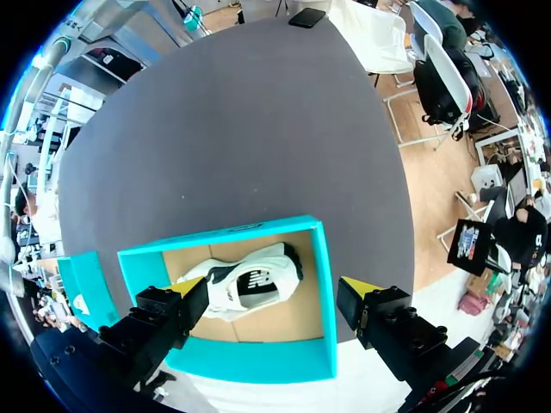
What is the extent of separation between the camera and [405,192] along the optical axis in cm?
32.2

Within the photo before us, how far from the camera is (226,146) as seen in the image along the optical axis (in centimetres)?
36.2

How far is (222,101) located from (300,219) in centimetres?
32.8

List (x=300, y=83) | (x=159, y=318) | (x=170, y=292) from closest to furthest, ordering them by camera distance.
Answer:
(x=159, y=318)
(x=170, y=292)
(x=300, y=83)

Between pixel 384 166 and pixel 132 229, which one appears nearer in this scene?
pixel 384 166

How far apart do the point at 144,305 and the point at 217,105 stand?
426mm

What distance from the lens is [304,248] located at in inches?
13.56

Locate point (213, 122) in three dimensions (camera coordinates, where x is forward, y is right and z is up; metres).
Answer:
(0.365, -0.136, 0.201)

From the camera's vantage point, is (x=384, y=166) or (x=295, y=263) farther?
(x=384, y=166)

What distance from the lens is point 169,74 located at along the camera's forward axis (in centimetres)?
38.0

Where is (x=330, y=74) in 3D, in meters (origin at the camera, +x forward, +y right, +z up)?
(0.330, 0.135, 0.327)

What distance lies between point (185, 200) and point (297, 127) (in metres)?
0.29

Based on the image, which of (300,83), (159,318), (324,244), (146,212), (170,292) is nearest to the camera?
(159,318)

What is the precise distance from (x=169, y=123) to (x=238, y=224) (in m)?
0.33

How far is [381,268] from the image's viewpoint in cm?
33.2

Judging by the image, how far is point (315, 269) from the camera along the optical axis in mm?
343

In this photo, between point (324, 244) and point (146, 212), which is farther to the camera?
point (146, 212)

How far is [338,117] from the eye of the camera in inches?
13.14

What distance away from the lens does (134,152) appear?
39.6cm

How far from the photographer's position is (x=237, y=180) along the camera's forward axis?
0.36 metres

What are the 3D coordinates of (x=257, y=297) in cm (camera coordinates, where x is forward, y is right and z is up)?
(29.5, -2.8, -15.2)

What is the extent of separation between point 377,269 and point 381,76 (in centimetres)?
153.1

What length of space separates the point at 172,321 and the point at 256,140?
0.35 metres
